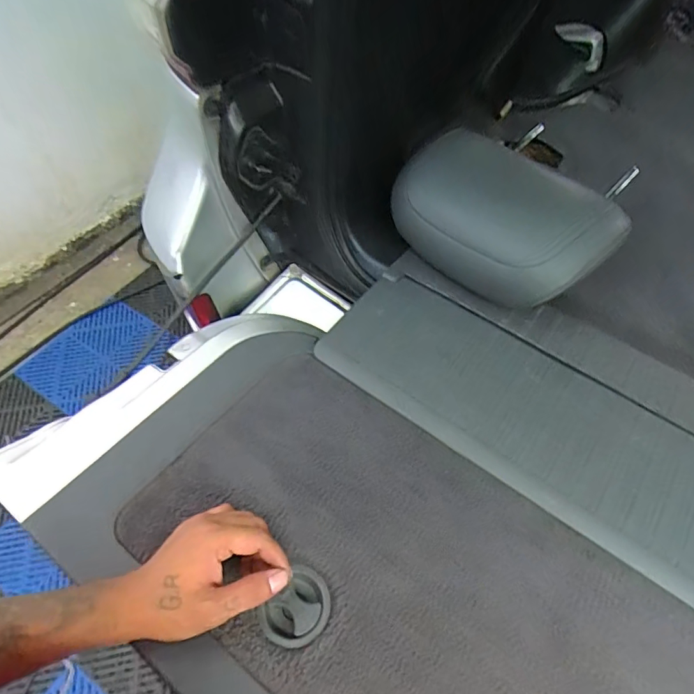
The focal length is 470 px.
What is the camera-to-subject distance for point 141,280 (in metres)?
1.59

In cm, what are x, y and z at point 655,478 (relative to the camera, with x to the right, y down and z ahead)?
(29.4, 12.6, 44.5)

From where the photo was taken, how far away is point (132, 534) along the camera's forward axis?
0.41 metres

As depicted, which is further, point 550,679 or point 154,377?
point 154,377

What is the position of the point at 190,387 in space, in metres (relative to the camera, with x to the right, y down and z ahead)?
(-0.171, 0.044, 0.510)

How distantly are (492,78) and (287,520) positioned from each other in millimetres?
813

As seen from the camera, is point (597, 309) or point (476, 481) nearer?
point (476, 481)

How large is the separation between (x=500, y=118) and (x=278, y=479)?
2.400ft

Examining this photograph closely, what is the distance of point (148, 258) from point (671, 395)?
5.264 ft

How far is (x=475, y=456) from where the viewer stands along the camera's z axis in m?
0.47

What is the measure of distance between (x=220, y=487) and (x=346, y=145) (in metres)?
0.42

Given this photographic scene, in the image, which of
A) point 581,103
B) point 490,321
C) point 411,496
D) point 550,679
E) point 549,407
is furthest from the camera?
point 581,103

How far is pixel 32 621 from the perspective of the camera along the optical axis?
31.3 cm

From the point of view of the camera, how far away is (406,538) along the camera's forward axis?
421 millimetres

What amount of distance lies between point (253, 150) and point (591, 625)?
552 mm

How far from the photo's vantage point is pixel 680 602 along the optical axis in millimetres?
399

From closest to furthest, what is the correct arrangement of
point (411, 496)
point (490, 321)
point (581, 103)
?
point (411, 496) < point (490, 321) < point (581, 103)

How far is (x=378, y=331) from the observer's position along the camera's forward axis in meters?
0.53

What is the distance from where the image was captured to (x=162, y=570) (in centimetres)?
33.8

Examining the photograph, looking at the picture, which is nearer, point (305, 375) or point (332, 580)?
point (332, 580)

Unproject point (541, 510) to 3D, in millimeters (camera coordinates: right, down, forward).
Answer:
(184, 154, 440)

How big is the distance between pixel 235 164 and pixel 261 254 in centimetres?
14.2

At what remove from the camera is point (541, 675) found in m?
0.36
